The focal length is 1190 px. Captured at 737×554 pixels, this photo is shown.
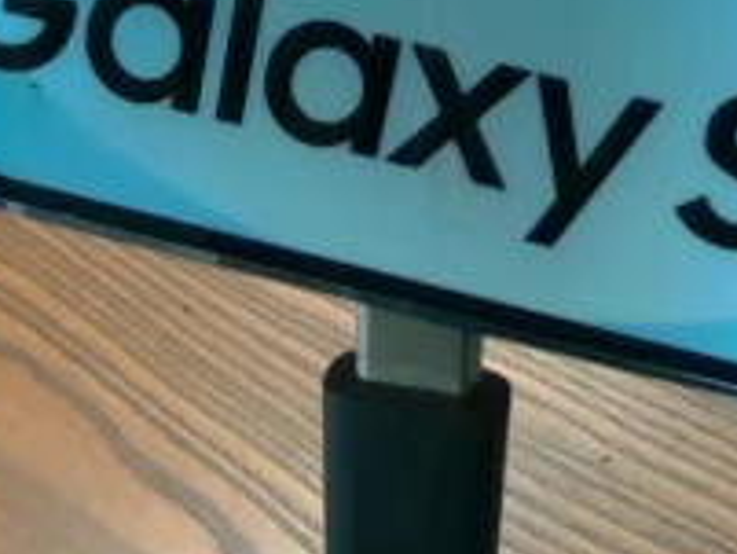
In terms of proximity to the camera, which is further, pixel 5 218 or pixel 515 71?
pixel 5 218

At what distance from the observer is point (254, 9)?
63 millimetres

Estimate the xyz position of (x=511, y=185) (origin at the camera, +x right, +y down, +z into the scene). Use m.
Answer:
(0.008, -0.005, 0.063)

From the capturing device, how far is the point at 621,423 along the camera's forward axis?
37.8 cm

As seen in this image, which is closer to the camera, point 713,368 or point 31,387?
point 713,368

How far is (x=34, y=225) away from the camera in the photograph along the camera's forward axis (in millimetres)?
576

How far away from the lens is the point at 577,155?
0.062m

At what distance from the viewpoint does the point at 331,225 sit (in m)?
0.066

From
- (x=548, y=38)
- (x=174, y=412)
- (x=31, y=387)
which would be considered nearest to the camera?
(x=548, y=38)

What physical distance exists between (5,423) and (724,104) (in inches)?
21.49

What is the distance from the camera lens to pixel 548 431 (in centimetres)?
39.3

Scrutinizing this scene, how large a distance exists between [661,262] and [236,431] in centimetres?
42.4

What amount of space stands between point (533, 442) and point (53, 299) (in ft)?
0.859

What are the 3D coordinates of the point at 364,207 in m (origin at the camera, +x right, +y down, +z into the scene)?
(0.000, -0.004, 0.065)

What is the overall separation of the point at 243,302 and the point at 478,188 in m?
0.426

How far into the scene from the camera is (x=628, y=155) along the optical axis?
62 mm

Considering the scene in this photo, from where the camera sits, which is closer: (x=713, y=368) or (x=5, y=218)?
(x=713, y=368)

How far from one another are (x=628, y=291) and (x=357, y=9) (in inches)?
0.82

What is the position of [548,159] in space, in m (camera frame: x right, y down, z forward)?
(0.010, -0.006, 0.063)

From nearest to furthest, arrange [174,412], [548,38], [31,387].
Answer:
[548,38] < [174,412] < [31,387]

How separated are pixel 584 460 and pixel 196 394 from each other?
179mm

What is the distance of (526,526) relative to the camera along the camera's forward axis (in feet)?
1.289

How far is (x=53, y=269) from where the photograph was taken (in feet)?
1.841
